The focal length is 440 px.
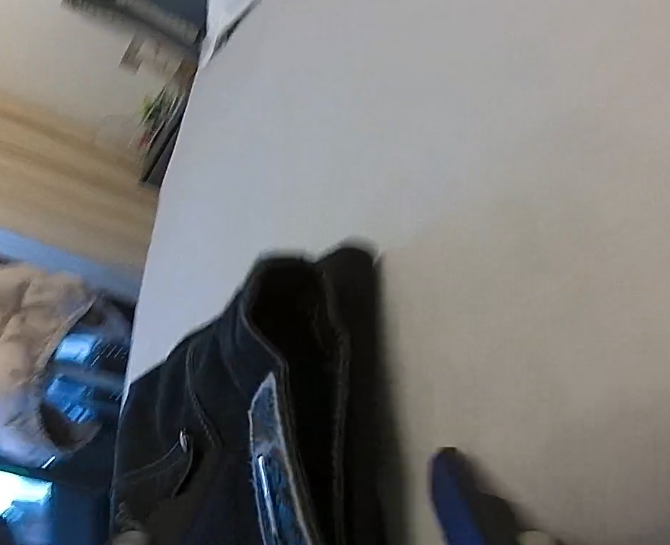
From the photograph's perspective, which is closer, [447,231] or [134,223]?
[447,231]

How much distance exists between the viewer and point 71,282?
3.540ft

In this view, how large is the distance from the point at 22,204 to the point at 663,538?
190.2cm

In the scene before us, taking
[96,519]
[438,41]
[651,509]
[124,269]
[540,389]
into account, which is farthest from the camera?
[124,269]

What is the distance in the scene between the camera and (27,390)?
0.91m

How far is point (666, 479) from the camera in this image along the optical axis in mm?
79

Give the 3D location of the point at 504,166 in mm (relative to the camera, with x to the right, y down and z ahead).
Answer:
(68, -45, 168)

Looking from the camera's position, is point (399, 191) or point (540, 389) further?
point (399, 191)

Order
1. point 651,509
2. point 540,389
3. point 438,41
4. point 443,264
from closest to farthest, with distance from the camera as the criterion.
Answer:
point 651,509 → point 540,389 → point 443,264 → point 438,41

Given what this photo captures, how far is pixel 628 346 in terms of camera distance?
104 mm

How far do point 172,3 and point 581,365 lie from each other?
1.83 m

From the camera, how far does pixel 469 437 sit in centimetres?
13.5

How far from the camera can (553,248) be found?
0.14 meters

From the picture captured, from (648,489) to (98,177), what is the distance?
207.8 cm

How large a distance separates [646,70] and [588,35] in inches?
1.56

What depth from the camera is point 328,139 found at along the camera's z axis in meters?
0.30

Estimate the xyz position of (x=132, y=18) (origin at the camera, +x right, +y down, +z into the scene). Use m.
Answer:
(-0.789, -1.052, 1.423)

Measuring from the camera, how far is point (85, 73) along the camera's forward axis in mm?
1668

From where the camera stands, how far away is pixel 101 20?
1494 millimetres

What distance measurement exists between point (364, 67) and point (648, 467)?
0.31 m

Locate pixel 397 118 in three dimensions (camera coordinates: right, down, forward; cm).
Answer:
(3.6, -9.0, 24.4)

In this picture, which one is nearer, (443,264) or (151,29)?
(443,264)

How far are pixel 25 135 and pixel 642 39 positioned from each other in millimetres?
2130
